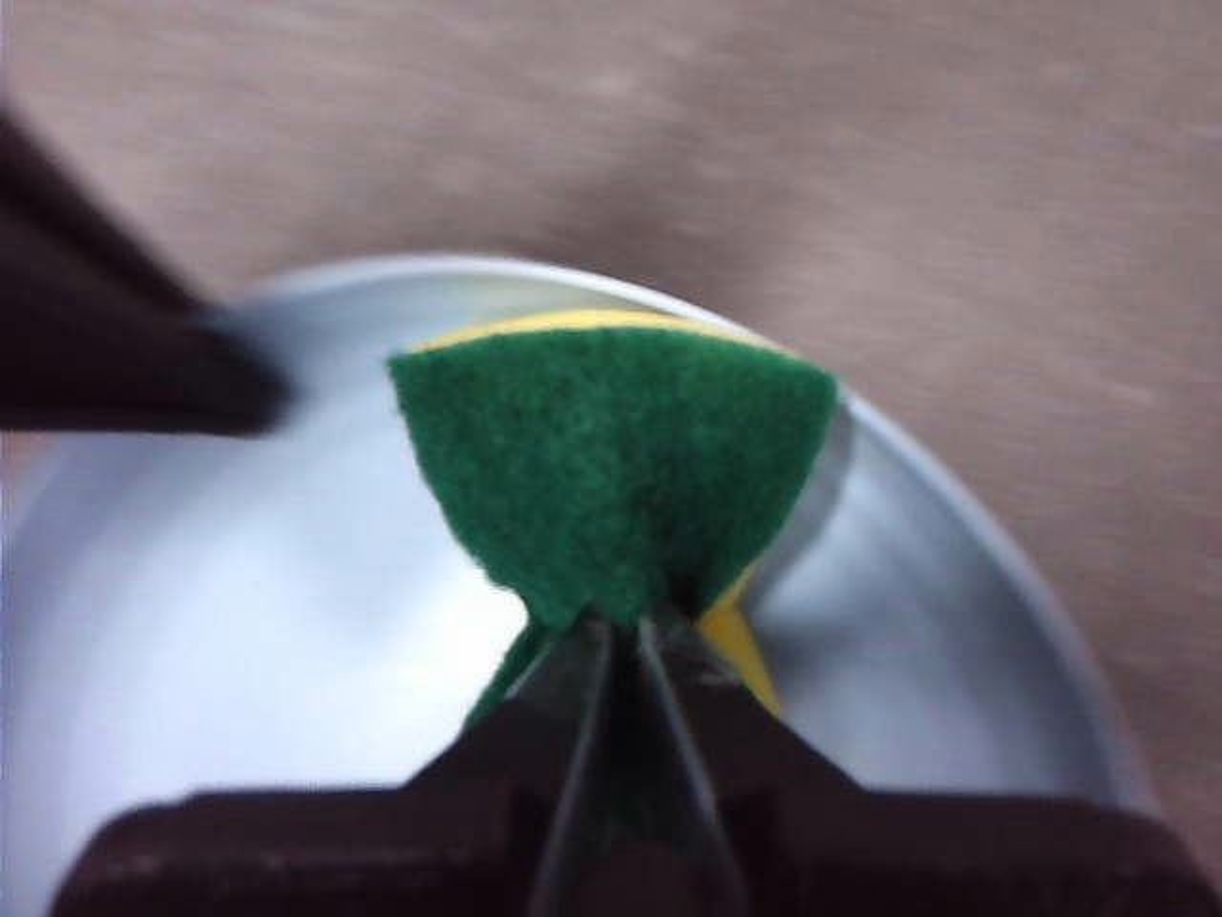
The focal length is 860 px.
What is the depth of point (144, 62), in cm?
42.2
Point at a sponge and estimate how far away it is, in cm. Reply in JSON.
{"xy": [613, 457], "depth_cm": 13.1}
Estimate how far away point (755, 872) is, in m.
0.065
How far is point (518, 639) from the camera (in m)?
0.145
